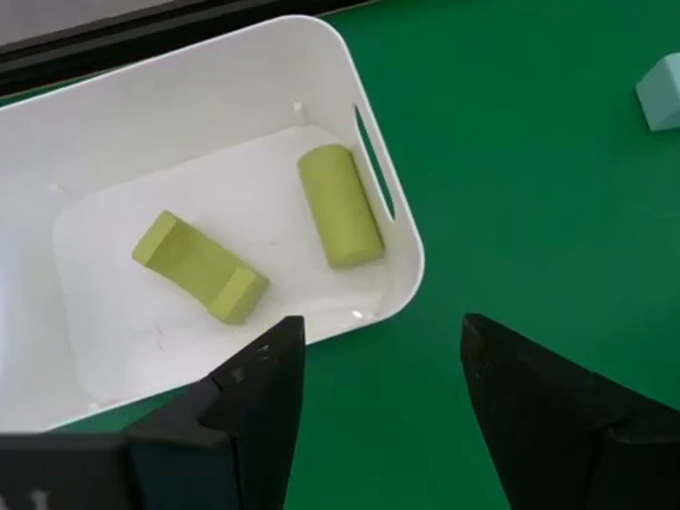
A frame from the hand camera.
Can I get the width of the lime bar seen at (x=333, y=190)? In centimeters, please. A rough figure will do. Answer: 3 cm
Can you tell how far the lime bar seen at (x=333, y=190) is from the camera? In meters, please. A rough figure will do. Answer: 0.24 m
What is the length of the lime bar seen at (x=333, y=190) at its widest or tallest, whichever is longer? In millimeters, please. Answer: 65 mm
